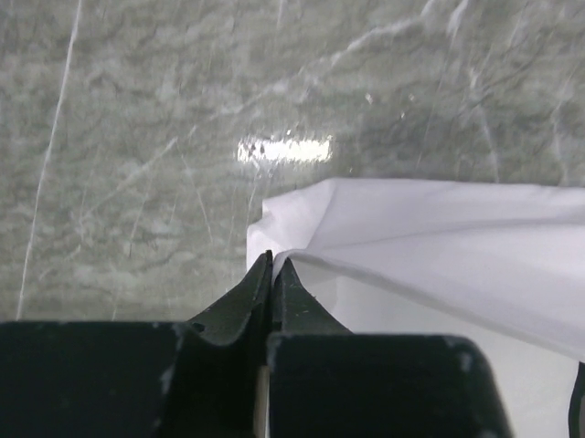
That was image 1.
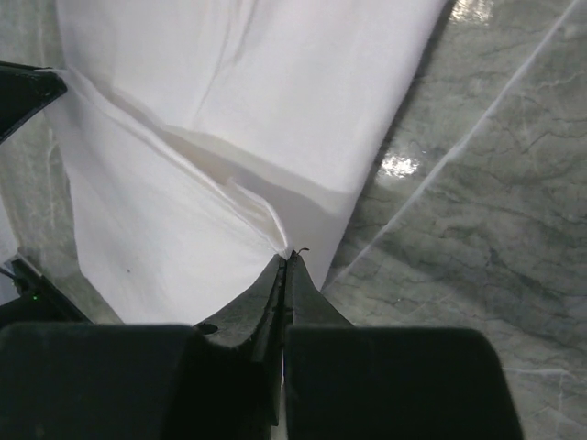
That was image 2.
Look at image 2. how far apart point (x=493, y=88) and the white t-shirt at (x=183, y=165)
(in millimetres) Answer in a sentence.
The distance is about 162 millimetres.
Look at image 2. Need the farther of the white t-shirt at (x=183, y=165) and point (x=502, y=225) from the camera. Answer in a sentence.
The white t-shirt at (x=183, y=165) is farther.
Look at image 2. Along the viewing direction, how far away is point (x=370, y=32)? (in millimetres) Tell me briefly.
Close to 126 millimetres.
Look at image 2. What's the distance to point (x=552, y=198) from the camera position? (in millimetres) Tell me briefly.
Somewhere near 115 millimetres.
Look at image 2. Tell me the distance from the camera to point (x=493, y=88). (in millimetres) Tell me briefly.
Somewhere near 114 millimetres.
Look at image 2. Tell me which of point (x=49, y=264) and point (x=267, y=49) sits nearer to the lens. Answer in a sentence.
That's point (x=267, y=49).
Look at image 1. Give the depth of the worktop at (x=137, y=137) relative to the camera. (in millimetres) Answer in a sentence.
It's about 228 millimetres away.
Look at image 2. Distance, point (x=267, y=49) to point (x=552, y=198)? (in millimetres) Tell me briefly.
Just about 122 millimetres.
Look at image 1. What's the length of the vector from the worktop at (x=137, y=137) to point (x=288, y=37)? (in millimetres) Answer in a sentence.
I get 112 millimetres.
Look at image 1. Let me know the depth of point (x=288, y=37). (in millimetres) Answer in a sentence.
It's roughly 202 millimetres from the lens.
